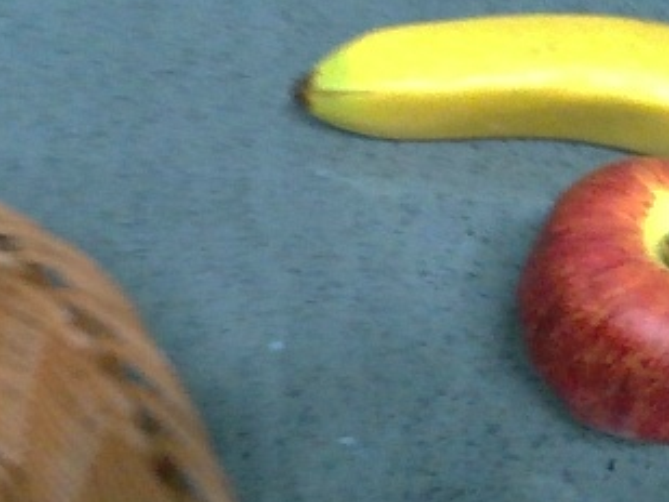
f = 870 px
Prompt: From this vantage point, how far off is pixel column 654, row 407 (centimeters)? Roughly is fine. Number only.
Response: 22

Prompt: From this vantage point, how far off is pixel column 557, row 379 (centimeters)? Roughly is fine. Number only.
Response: 23

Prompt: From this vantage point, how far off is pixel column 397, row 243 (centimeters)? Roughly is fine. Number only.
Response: 29

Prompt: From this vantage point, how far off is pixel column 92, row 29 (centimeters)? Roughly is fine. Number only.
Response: 33

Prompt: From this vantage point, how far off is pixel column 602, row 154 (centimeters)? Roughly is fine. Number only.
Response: 31

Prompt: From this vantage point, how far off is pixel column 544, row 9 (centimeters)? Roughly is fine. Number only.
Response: 35

